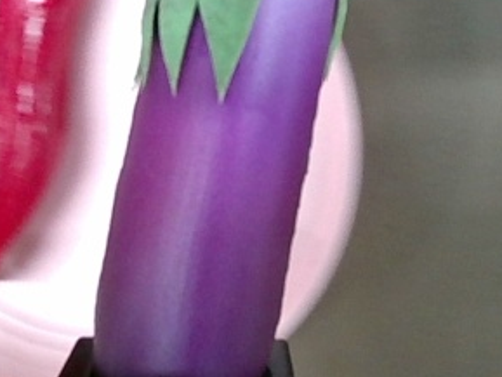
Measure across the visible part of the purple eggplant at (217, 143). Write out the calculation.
Physical span ≈ 3.2 cm
Opposite edges: (132, 130), (307, 158)
Span in the image = √((307 - 132)² + (158 - 130)²) = 177 px
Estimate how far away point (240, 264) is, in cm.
11.7
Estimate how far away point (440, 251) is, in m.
0.248
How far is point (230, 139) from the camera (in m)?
0.113
